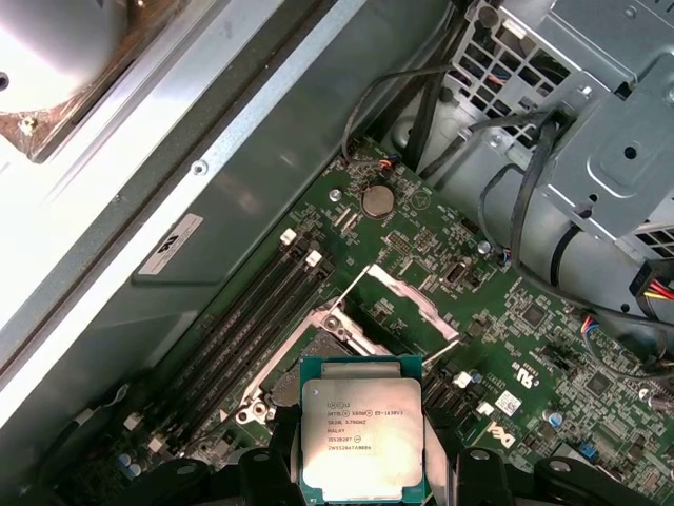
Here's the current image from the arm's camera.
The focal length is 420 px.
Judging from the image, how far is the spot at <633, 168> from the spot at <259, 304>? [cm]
roughly 21.2 centimetres
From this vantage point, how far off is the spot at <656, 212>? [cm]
roughly 23.4 centimetres
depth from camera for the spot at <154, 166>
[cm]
roughly 12.2 centimetres
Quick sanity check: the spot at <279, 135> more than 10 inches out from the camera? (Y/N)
N
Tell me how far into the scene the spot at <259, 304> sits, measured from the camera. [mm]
roughly 267 millimetres
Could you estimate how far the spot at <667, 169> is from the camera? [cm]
roughly 18.4 centimetres
